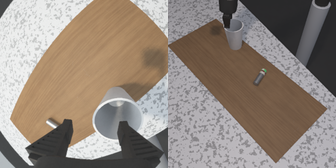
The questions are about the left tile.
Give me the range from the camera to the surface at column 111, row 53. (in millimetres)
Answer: 213 mm
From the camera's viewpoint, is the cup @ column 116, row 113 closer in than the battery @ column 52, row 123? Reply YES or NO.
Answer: YES
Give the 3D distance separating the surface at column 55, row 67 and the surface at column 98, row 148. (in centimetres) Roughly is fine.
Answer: 28 cm
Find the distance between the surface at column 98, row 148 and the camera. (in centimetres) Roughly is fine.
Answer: 28 cm
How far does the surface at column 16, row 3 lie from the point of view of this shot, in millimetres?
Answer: 257 mm
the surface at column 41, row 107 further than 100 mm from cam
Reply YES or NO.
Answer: YES
